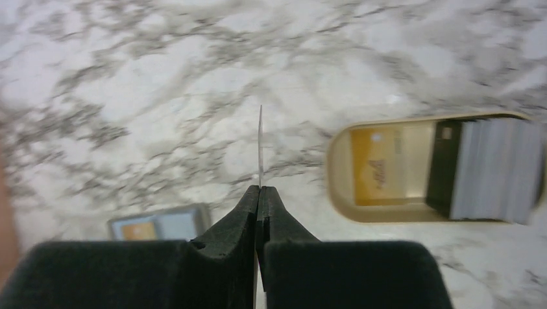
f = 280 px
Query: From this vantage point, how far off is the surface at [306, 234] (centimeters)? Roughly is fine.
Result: 8 centimeters
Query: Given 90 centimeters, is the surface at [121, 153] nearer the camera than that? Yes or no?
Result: Yes
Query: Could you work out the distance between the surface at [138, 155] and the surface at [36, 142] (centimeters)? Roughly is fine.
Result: 18 centimeters
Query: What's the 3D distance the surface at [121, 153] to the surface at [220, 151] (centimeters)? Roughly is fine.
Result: 15 centimeters
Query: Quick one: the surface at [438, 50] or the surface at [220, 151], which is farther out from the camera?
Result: The surface at [220, 151]
